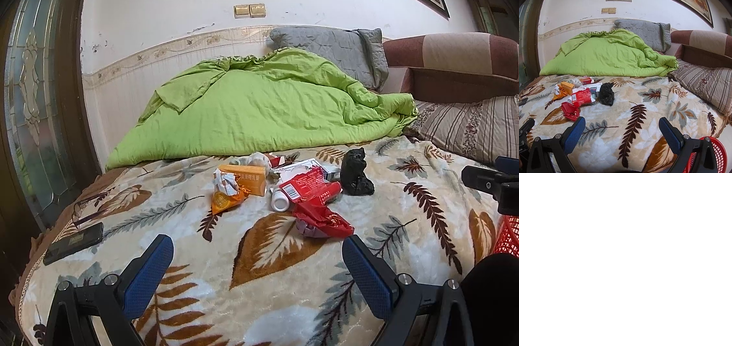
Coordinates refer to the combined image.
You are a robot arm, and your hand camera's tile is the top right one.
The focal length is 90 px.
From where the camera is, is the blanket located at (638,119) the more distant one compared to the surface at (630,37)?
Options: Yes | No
No
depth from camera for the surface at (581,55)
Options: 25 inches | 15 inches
25 inches
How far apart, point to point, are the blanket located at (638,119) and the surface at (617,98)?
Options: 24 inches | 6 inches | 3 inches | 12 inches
6 inches
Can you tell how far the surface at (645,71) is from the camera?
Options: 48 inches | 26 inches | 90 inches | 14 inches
26 inches
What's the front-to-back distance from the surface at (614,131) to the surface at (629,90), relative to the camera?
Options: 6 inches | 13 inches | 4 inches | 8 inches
8 inches
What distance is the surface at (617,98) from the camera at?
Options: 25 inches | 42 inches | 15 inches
15 inches
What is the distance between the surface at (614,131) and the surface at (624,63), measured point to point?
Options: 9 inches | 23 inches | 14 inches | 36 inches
23 inches
